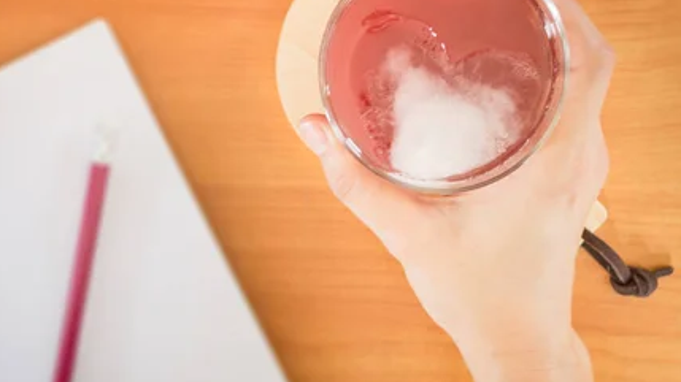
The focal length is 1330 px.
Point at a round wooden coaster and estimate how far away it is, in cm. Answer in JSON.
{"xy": [318, 15], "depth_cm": 49.6}
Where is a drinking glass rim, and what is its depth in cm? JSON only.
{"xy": [550, 108], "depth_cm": 45.7}
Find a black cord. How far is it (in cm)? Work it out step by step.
Location: (621, 270)
Endpoints: (583, 243), (656, 289)
Size in pixels = √((656 − 583)² + (289 − 243)²) = 86 px
Real size ≈ 3.1 cm
Depth = focal length × real size / size in pixels = 1330 × 3.1 / 86 = 47.9 cm
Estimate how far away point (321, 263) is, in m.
0.498
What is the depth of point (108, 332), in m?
0.496
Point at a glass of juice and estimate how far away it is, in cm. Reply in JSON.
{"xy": [443, 68], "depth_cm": 45.3}
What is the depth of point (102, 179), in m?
0.496
